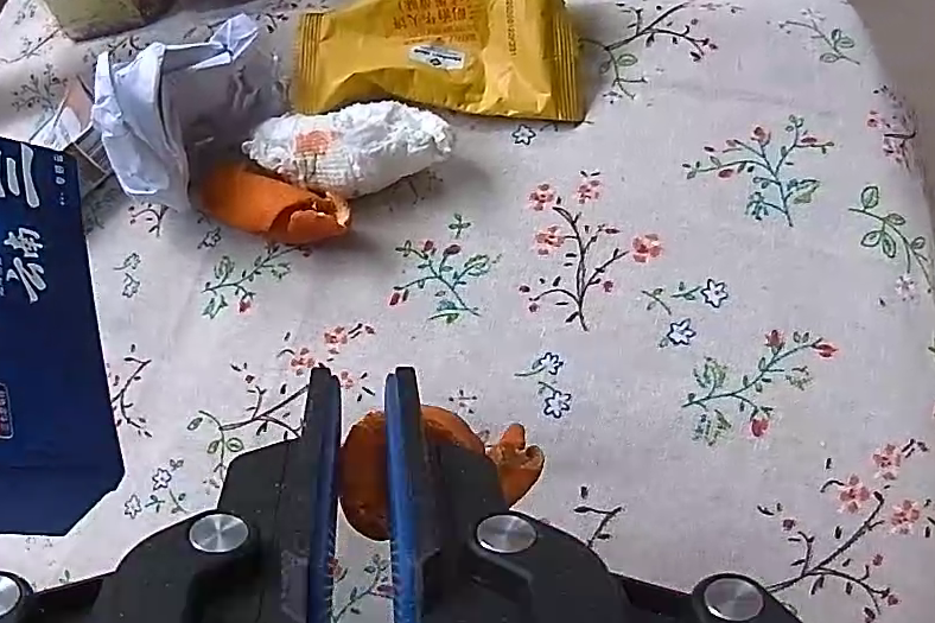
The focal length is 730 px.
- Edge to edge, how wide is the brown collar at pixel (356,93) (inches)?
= No brown collar in this image
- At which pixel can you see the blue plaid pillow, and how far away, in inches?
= No blue plaid pillow visible
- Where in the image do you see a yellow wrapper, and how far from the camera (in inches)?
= (445,32), 12.2 inches
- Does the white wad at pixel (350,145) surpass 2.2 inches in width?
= Nope
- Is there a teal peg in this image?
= Nope
